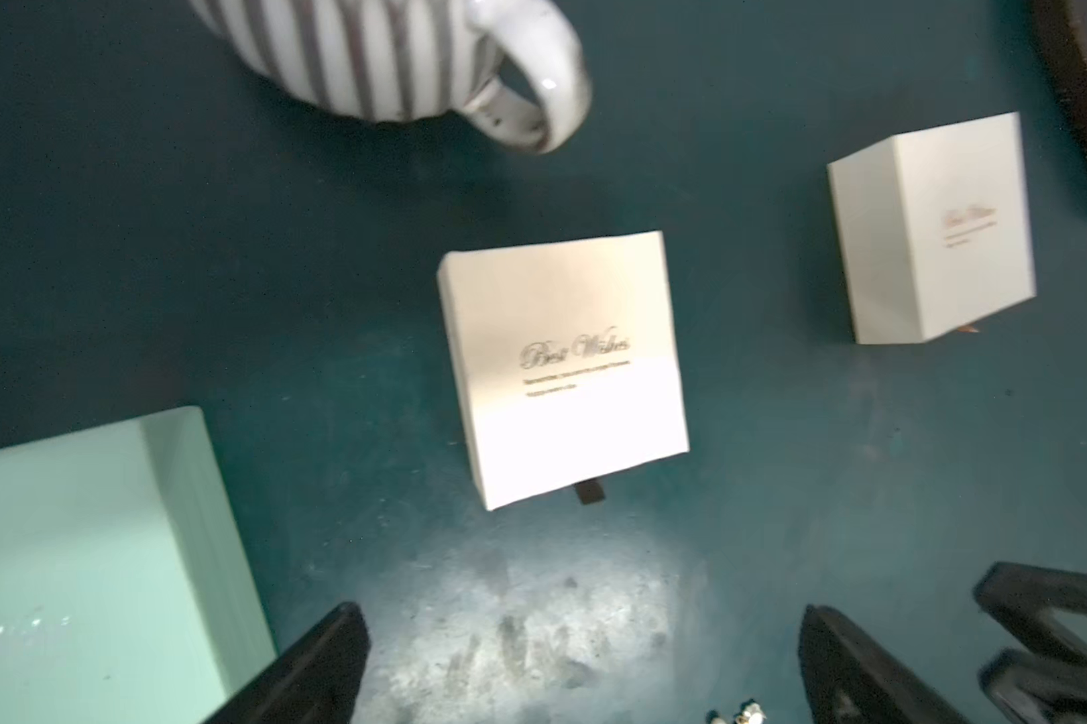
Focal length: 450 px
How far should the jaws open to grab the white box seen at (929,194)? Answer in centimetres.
9.5 cm.
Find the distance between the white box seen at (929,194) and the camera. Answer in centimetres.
20.8 cm.
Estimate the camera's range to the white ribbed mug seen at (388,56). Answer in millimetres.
112 mm.
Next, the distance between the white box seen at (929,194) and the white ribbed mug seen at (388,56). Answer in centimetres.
22.9 cm.
